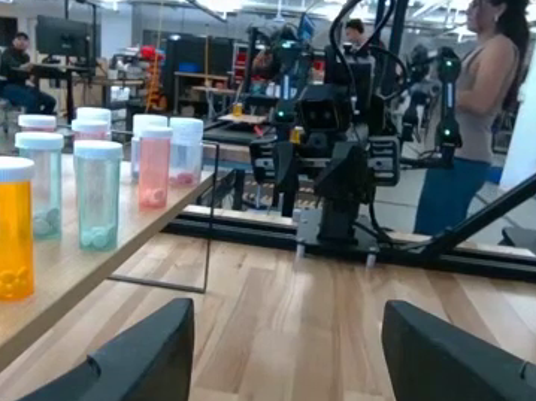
Query: pointing at the pink translucent bottle seen at (x=156, y=136): required horizontal and vertical move
A: 8.8 cm to the left / 0.2 cm up
B: 8.8 cm to the right / 0.2 cm up
Result: A
Query: How far ahead of the fingertips, along the approach axis, is the pink translucent bottle seen at (x=156, y=136)?
A: 20.3 cm
B: 28.7 cm
Result: B
